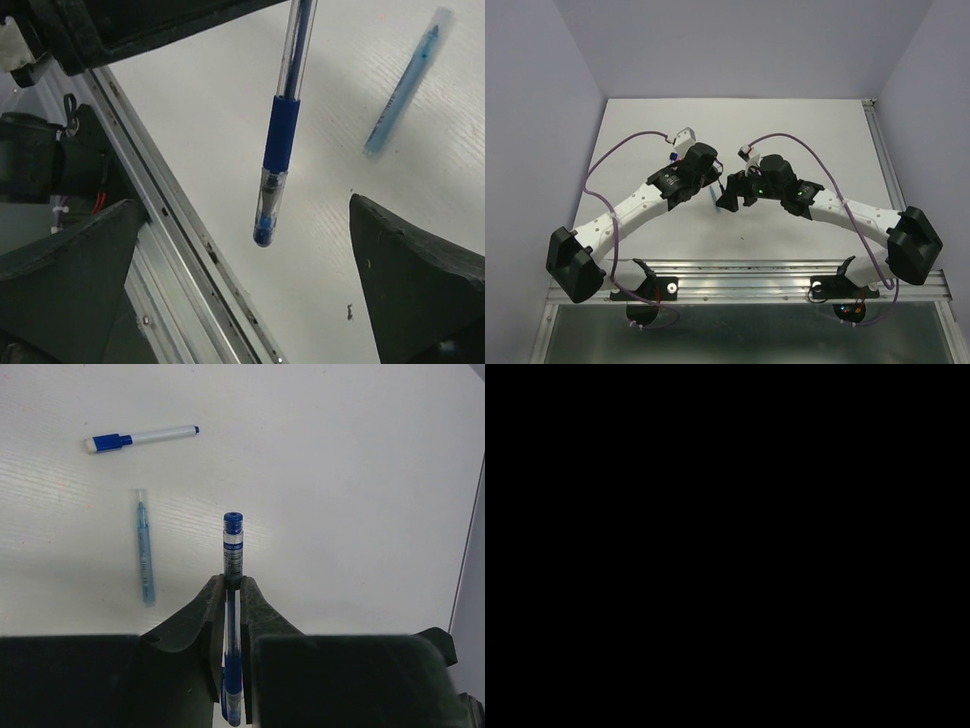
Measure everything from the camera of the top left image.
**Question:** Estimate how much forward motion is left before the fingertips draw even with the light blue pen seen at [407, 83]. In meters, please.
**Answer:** 0.136 m

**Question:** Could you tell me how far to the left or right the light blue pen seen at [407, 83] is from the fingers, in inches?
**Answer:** Right: 4.6 in

